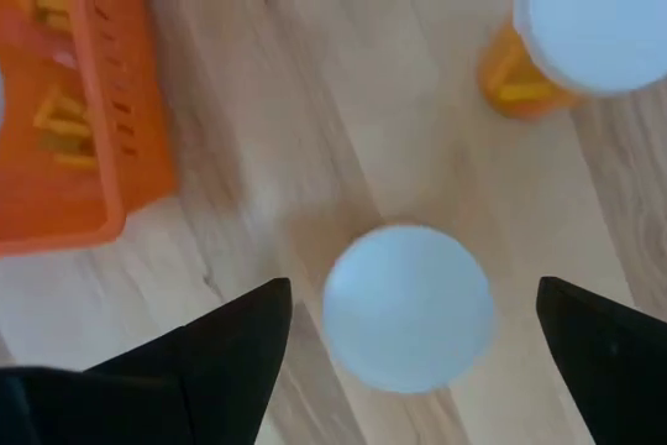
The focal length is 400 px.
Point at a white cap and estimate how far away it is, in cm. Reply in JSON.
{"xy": [408, 307], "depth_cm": 10.3}
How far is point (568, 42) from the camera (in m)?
0.097
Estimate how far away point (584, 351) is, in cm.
8.4
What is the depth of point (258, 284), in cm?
17.1
